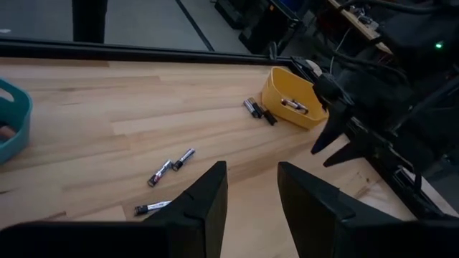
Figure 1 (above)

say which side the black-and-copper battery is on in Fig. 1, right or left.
left
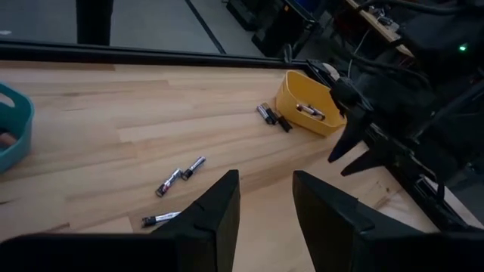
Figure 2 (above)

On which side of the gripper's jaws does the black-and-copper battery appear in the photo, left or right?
left
